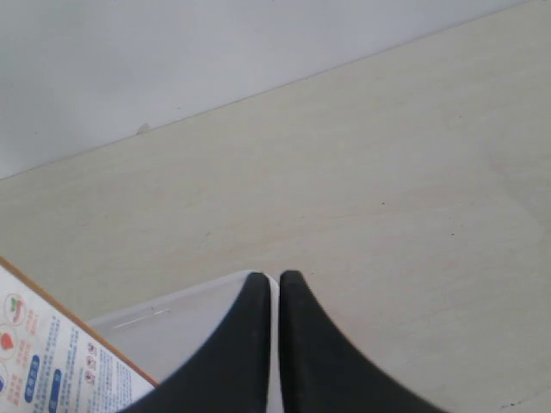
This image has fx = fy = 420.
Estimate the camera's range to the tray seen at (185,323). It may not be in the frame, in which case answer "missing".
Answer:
The tray seen at (185,323) sits about 31.5 cm away.
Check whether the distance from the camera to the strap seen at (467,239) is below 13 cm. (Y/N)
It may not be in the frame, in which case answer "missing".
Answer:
missing
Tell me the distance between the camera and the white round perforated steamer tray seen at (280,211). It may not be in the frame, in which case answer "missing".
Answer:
missing
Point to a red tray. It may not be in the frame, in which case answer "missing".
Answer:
missing
